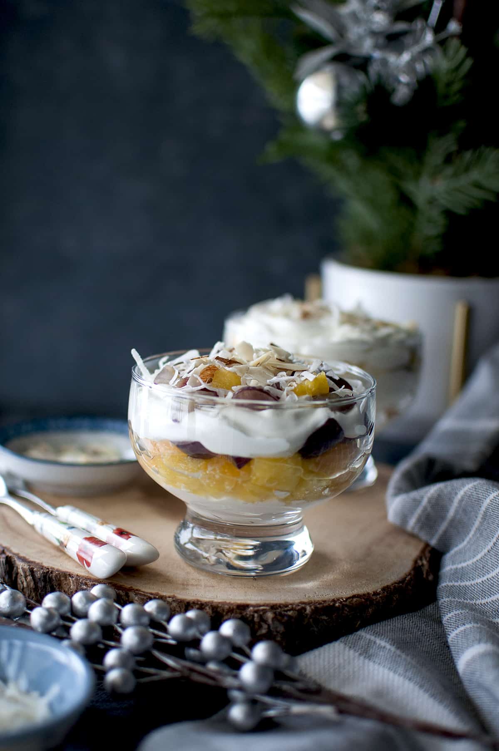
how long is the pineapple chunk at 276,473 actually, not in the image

2.0 cm

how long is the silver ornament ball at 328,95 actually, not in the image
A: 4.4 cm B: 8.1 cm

A

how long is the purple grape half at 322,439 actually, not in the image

1.9 cm

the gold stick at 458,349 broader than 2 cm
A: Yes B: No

B

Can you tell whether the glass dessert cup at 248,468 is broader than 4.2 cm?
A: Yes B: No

A

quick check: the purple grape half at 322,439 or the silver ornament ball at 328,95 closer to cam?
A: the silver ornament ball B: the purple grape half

B

